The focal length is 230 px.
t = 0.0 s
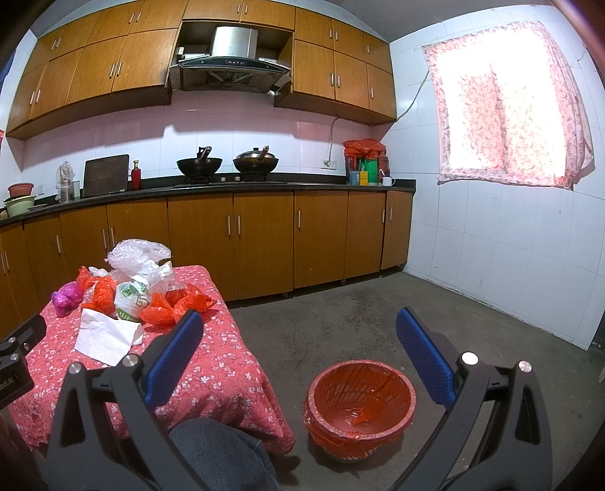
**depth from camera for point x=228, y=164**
1.72 metres

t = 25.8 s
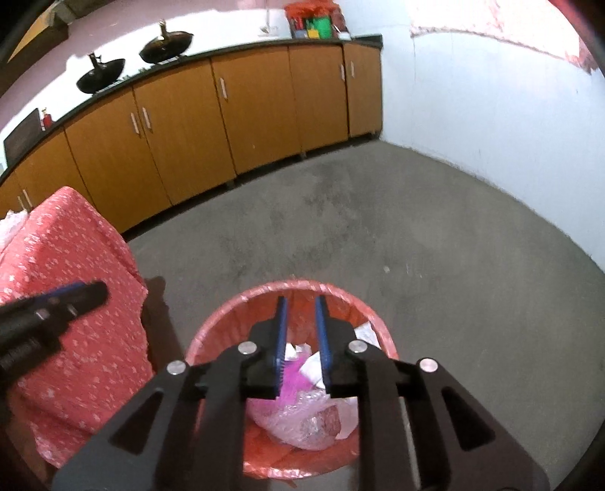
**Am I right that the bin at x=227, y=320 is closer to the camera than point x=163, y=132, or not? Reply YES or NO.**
YES

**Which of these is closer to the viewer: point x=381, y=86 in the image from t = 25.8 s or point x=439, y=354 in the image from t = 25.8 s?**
point x=439, y=354 in the image from t = 25.8 s

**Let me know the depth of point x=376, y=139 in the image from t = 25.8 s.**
1.62 metres

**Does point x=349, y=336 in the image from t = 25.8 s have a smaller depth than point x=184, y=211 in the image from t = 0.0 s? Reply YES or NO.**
YES

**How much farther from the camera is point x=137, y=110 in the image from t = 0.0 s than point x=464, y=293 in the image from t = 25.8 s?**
0.69 metres

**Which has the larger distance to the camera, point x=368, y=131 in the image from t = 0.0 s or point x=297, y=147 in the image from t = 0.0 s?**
point x=368, y=131 in the image from t = 0.0 s

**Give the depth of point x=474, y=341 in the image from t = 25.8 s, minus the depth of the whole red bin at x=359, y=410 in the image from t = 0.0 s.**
-0.16 metres

